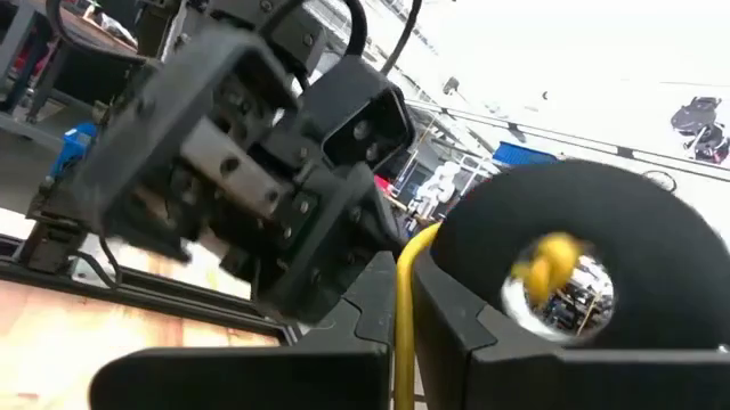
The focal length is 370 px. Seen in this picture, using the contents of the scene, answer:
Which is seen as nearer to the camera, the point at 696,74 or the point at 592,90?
the point at 696,74

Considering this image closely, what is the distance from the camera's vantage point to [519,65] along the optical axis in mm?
4277

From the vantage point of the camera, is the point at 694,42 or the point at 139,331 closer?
the point at 139,331

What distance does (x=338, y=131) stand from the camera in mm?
168

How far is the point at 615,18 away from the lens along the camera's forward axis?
10.127 feet

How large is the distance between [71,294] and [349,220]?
50.4cm

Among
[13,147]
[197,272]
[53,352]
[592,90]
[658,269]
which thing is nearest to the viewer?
[658,269]

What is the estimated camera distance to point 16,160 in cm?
200.0

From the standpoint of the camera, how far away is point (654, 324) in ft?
0.30

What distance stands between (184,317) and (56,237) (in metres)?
0.19

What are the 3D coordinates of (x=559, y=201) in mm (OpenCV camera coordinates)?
(52, -2, 100)

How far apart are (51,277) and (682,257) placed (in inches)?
23.83

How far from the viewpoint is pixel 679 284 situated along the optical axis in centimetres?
9.0

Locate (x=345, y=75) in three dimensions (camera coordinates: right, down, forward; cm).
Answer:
(-1.1, -6.5, 18.3)

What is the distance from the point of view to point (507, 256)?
10.3 cm

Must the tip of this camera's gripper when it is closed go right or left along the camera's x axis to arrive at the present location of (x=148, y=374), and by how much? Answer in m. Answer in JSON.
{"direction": "left", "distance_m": 0.031}

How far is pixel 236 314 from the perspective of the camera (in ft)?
1.97

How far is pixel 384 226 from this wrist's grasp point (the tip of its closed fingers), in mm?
25

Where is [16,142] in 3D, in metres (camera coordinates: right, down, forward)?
(-2.077, -0.380, 2.170)

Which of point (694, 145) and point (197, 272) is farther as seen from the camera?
point (694, 145)

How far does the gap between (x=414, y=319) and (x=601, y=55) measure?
429.0 centimetres

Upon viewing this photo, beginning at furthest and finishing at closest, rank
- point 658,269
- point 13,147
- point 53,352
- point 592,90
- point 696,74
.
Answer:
point 592,90 > point 696,74 > point 13,147 > point 53,352 > point 658,269

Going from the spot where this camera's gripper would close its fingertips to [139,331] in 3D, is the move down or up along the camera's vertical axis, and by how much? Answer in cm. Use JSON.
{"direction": "down", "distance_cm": 14.1}

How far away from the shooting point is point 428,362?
0.266 feet

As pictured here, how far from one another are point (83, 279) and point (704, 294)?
1.996 ft

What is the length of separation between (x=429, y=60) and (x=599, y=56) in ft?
6.65

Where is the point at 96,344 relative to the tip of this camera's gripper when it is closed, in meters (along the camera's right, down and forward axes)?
(-0.317, 0.137, 0.305)
